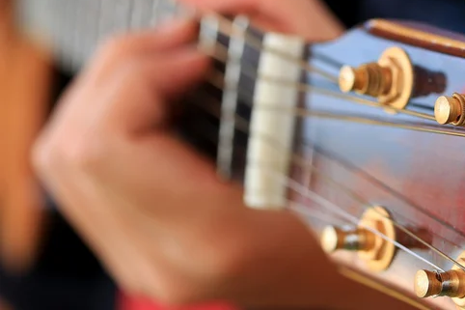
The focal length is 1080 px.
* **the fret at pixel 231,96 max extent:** 42 millimeters
